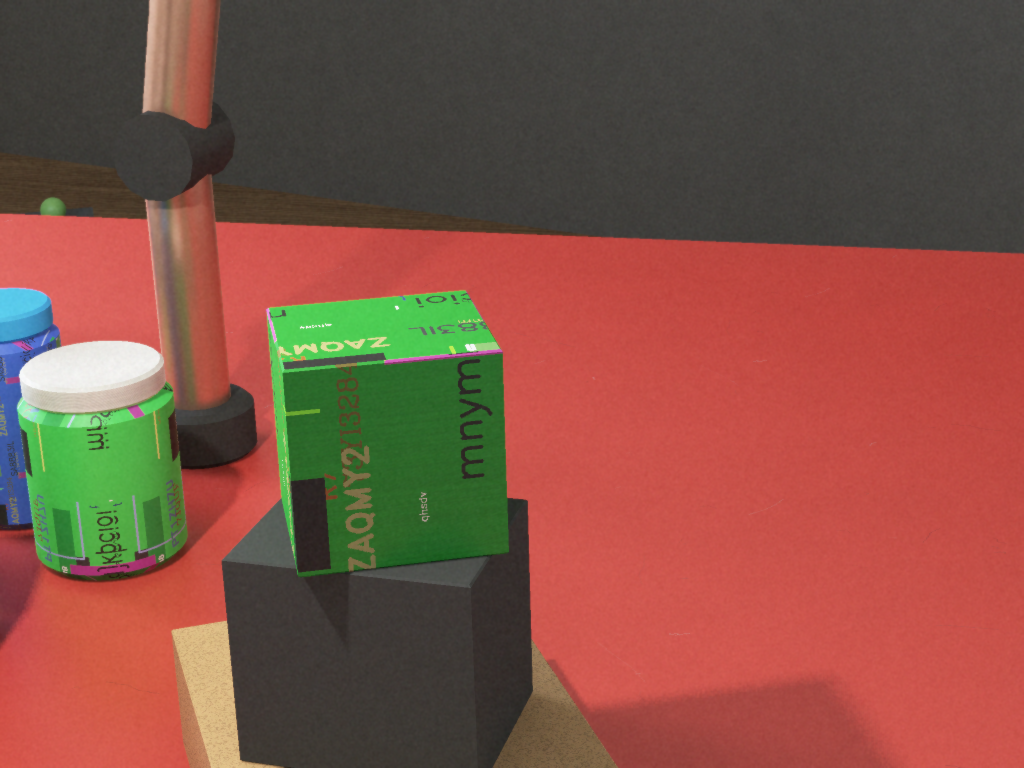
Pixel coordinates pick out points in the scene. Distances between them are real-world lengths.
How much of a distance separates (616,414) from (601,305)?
0.222 meters

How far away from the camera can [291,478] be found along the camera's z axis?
0.646 m

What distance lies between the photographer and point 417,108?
15.955 ft

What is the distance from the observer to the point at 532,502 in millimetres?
1065

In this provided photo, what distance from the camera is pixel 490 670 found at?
68.6 cm

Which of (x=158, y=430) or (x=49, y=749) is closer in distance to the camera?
(x=49, y=749)

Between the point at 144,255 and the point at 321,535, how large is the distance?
0.943 m

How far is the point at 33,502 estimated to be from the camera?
98.4cm

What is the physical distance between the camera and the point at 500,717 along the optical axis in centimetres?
70.5

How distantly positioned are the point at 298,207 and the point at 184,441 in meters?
3.978

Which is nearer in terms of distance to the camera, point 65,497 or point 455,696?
point 455,696

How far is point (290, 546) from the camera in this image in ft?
2.249

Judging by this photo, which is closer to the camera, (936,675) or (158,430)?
(936,675)

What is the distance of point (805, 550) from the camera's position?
3.273 feet

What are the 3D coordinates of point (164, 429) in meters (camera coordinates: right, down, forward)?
(-0.186, 0.024, 0.977)

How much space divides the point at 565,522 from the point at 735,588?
0.122m

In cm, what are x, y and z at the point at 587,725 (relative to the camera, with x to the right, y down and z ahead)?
(3.0, 13.6, 72.7)
